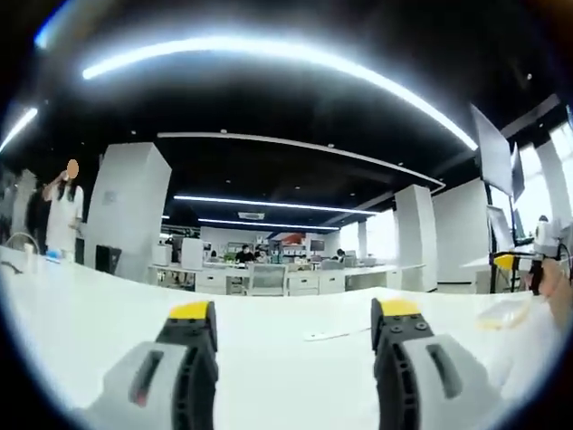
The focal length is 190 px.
**Question:** For this image, determine the depth of the spot at pixel (225, 163). Answer in a sentence.
**Answer:** I'd say 3.32 metres.

**Question:** Looking at this photo, what's the depth of the spot at pixel (303, 150)? Tell me briefly.
**Answer:** Maybe 3.02 metres.

**Question:** Give me the depth of the spot at pixel (442, 266). Tell me briefly.
**Answer:** 3.45 metres, roughly.

**Question:** Can you tell how far the spot at pixel (273, 259) is from the camera? Answer in a sentence.
**Answer:** It's roughly 5.19 metres from the lens.

**Question:** Relative to the camera, is the spot at pixel (300, 207) nearer than the spot at pixel (134, 238)?
**Answer:** No.

**Question:** how far away is the spot at pixel (436, 199) from the camera in this shot
Tell me briefly.
**Answer:** 3.93 metres.

**Question:** Measure the spot at pixel (303, 150) to the spot at pixel (300, 207), straight line. Answer in a sentence.
**Answer:** It comes to 2.37 metres.

